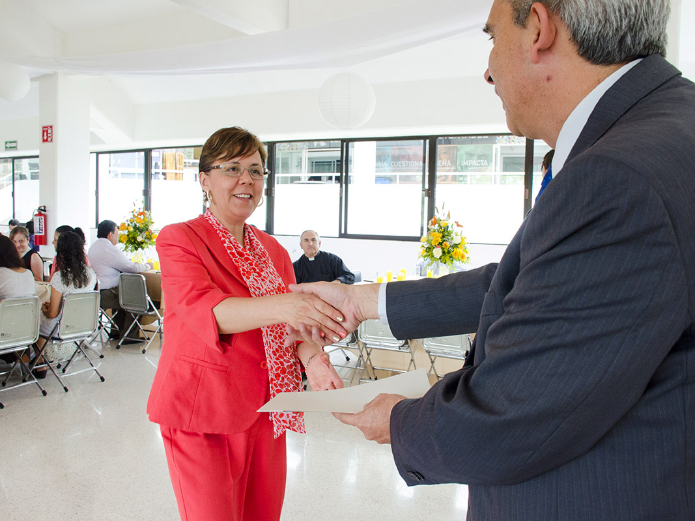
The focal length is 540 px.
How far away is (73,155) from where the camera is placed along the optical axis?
8375mm

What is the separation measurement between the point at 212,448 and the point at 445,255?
4.02 meters

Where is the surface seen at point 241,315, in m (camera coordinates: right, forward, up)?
(-0.29, 1.50, -0.15)

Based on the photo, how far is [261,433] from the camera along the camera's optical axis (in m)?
1.69

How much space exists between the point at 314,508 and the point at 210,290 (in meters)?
1.87

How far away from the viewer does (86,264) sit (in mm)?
5468

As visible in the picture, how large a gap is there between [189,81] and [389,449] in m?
7.37

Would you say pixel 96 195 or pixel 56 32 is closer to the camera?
pixel 56 32

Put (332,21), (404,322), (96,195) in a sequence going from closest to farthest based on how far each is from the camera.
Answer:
1. (404,322)
2. (332,21)
3. (96,195)

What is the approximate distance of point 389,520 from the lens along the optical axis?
285 cm

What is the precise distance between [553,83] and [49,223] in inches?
347

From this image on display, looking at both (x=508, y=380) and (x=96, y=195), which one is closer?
(x=508, y=380)

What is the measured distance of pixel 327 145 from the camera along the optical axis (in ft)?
29.6

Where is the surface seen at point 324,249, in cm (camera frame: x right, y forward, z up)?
(-38, 912, 18)

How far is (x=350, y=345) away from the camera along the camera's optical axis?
5524 millimetres

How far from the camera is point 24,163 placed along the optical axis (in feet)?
40.8

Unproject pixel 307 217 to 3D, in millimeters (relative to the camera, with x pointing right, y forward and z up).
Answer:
(-684, 9312, 748)

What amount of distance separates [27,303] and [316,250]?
2863 mm

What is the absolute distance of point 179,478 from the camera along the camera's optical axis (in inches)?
62.7

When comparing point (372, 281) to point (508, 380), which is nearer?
point (508, 380)

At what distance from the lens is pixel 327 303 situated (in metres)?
1.53

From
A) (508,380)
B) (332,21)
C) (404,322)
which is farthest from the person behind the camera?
(332,21)

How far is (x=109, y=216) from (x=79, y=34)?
15.7 feet
